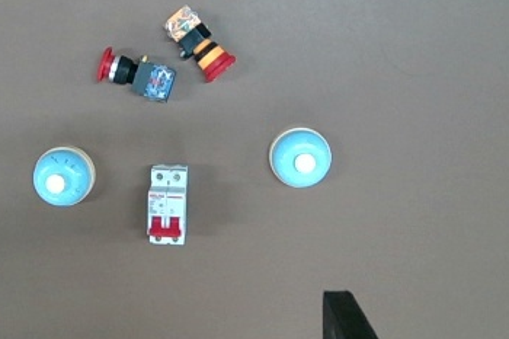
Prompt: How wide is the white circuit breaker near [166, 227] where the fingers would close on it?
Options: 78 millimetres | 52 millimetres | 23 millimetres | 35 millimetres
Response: 35 millimetres

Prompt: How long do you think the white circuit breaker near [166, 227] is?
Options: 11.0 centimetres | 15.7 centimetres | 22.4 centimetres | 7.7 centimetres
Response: 7.7 centimetres

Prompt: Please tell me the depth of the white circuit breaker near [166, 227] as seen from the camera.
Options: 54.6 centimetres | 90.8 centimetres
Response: 54.6 centimetres

